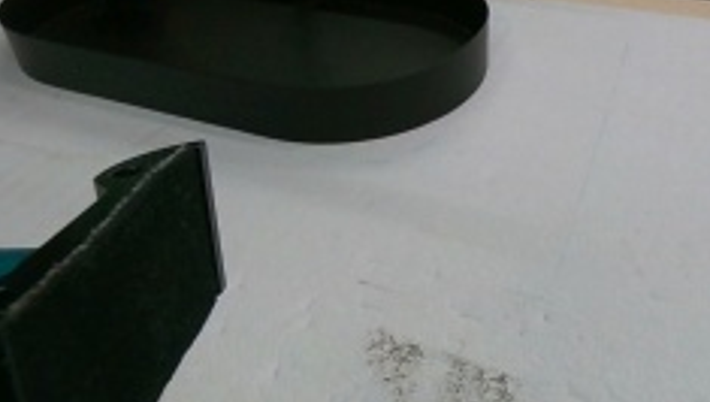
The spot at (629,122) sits 29.2 centimetres from the camera.
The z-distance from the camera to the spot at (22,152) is 33.1 centimetres.
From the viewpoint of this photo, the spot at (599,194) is 25.7 centimetres away.
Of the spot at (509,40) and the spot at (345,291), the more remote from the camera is the spot at (509,40).
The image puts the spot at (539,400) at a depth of 19.2 centimetres.
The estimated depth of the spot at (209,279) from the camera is 9.7 centimetres.
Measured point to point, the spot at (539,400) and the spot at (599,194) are 9.9 centimetres apart.
